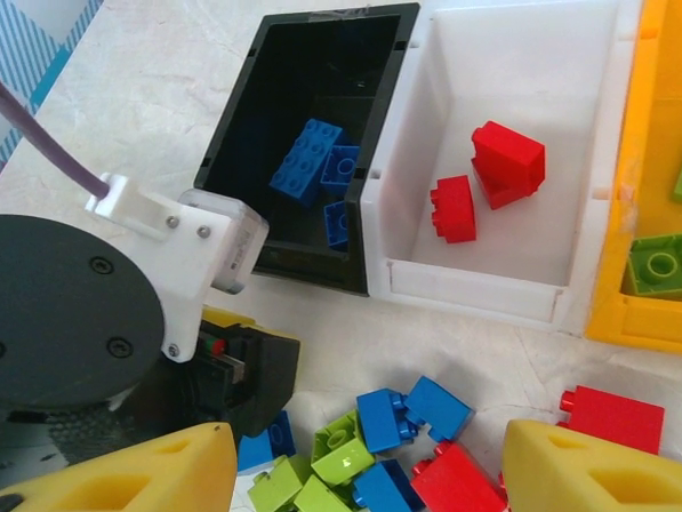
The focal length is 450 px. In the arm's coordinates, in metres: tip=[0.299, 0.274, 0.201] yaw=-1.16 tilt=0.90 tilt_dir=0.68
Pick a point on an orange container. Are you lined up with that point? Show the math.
Orange container: pixel (663, 332)
Where the gripper would land if lowered straight down: (462, 455)
Offset right in the picture ≈ 0.100 m
Offset up in the picture ≈ 0.052 m
Picture right, in the arm's axes = (cos(yaw), sin(yaw)) = (cos(-1.16), sin(-1.16)) = (0.399, -0.917)
Picture up, in the arm's axes = (-sin(yaw), cos(yaw)) = (0.917, 0.399)
Move = offset right × picture right + offset up × picture up = 0.100 × (0.399, -0.917) + 0.052 × (0.917, 0.399) = (0.088, -0.071) m
Goal = tip + move = (0.299, 0.274) + (0.088, -0.071) = (0.387, 0.203) m
Length of the move = √(0.088² + (-0.071)²) = 0.113 m
Lined up (within 0.02 m)? 0.113 ≥ 0.02, so no
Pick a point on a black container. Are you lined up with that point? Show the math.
Black container: pixel (331, 97)
Where the gripper would land if lowered straight down: (462, 455)
Offset right in the picture ≈ -0.086 m
Offset up in the picture ≈ 0.282 m
Picture right, in the arm's axes = (cos(yaw), sin(yaw)) = (cos(-1.16), sin(-1.16)) = (0.399, -0.917)
Picture up, in the arm's axes = (-sin(yaw), cos(yaw)) = (0.917, 0.399)
Move = offset right × picture right + offset up × picture up = -0.086 × (0.399, -0.917) + 0.282 × (0.917, 0.399) = (0.224, 0.191) m
Goal = tip + move = (0.299, 0.274) + (0.224, 0.191) = (0.523, 0.465) m
Length of the move = √(0.224² + 0.191²) = 0.294 m
Lined up (within 0.02 m)? 0.294 ≥ 0.02, so no
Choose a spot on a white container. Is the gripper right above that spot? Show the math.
White container: pixel (474, 287)
Where the gripper would land if lowered straight down: (462, 455)
Offset right in the picture ≈ 0.016 m
Offset up in the picture ≈ 0.085 m
Picture right, in the arm's axes = (cos(yaw), sin(yaw)) = (cos(-1.16), sin(-1.16)) = (0.399, -0.917)
Picture up, in the arm's axes = (-sin(yaw), cos(yaw)) = (0.917, 0.399)
Move = offset right × picture right + offset up × picture up = 0.016 × (0.399, -0.917) + 0.085 × (0.917, 0.399) = (0.084, 0.019) m
Goal = tip + move = (0.299, 0.274) + (0.084, 0.019) = (0.383, 0.293) m
Length of the move = √(0.084² + 0.019²) = 0.086 m
Lined up (within 0.02 m)? 0.086 ≥ 0.02, so no
